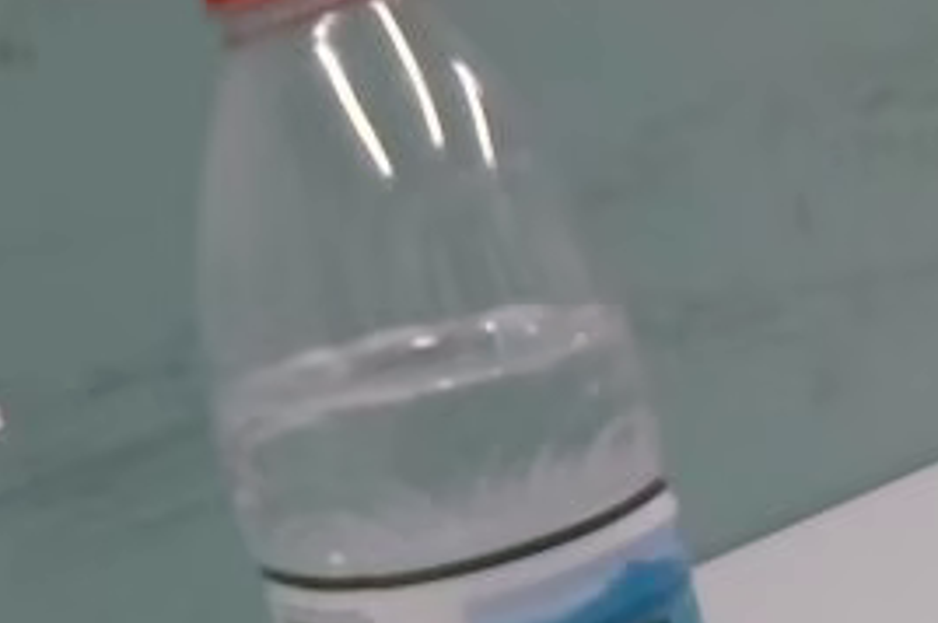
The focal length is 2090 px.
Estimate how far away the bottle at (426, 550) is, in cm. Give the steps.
Actual span ≈ 5.8 cm
Endpoints: (272, 596), (662, 481)
Apparent span = sqrt((662 - 272)^2 + (596 - 481)^2) = 407 px
Depth = focal length * actual span / apparent span = 2090 * 5.8 / 407 = 29.8 cm
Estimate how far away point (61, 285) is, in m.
0.587
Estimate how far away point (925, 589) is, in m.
0.622
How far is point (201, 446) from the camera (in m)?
0.613
